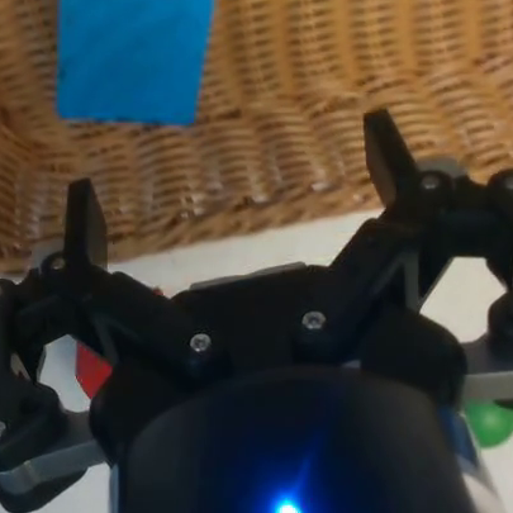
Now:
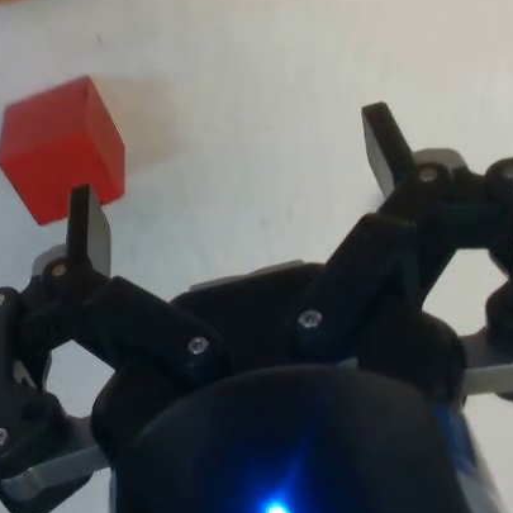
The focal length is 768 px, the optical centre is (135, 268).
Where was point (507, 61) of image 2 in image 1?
out of view
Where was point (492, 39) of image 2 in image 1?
out of view
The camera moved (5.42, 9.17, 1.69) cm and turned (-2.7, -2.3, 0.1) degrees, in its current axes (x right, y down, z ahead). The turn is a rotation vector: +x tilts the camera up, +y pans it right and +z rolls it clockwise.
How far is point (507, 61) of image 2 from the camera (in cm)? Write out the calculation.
In image 1: out of view, so can't triangulate
Estimated depth ≈ 39.6 cm
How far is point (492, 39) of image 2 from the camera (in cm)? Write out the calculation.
In image 1: out of view, so can't triangulate
Estimated depth ≈ 38.8 cm
